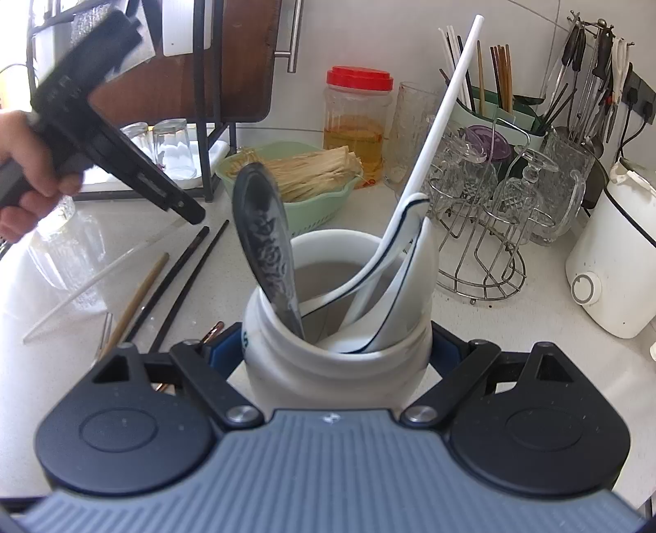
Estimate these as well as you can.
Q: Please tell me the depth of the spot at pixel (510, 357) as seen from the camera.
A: Roughly 7.7 cm.
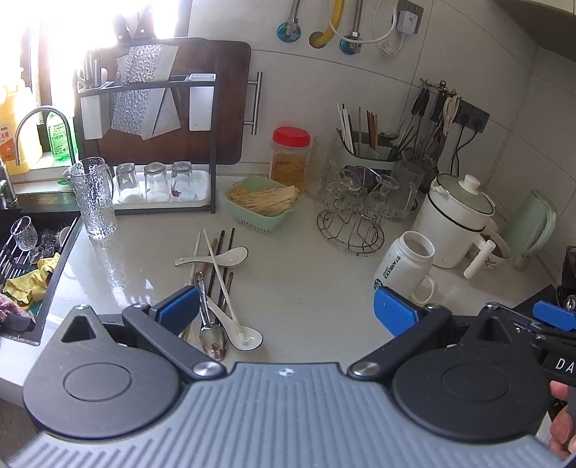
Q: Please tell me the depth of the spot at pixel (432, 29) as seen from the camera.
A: Roughly 53.9 cm.
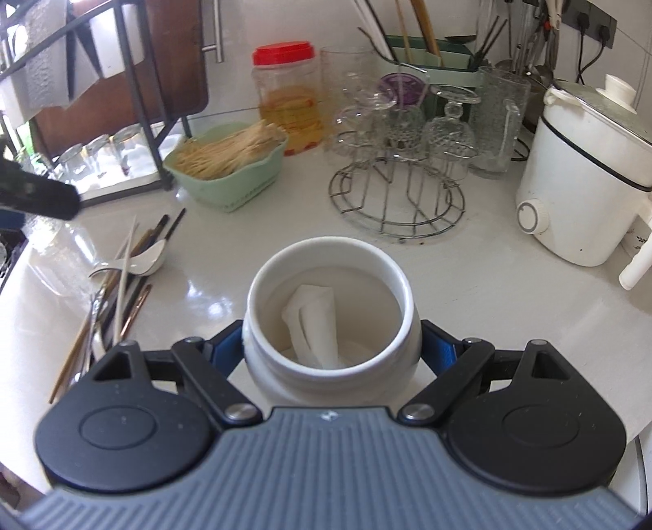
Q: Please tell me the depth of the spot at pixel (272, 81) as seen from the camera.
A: Roughly 37.7 cm.
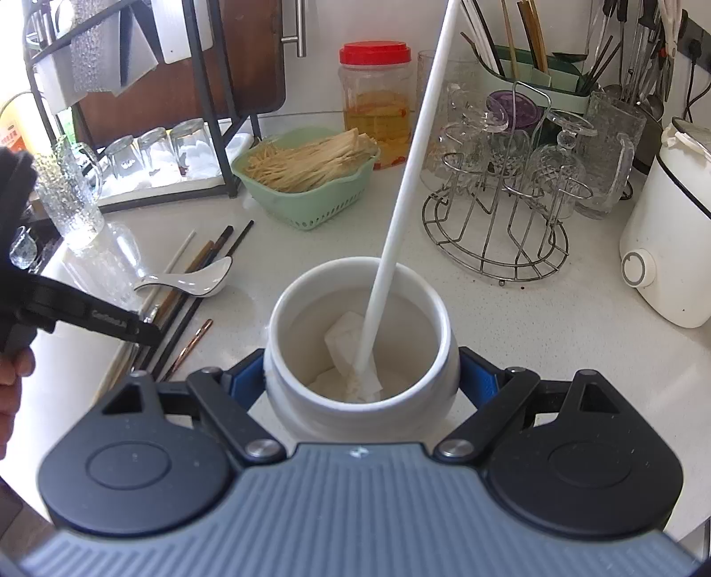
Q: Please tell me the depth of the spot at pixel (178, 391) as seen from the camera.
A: Roughly 7.6 cm.
